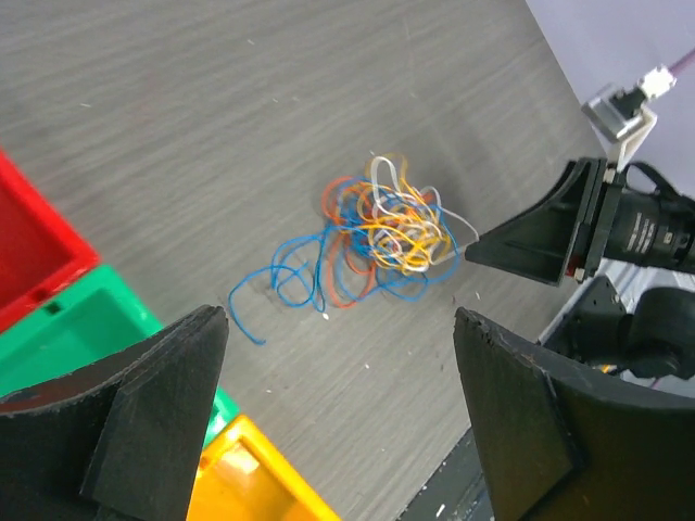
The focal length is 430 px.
Q: Now determine: the spot at x=8, y=351 or the spot at x=98, y=439, which is farther from the camera?
A: The spot at x=8, y=351.
Q: Is it the spot at x=592, y=443 or the spot at x=249, y=78 that's closer to the camera?
A: The spot at x=592, y=443.
Q: what is distance between the spot at x=661, y=266 and the spot at x=98, y=439
Roughly is fine.
A: 16 inches.
Q: how far away is the spot at x=661, y=266 from the camera in this shot
Roughly is fine.
A: 13 inches.
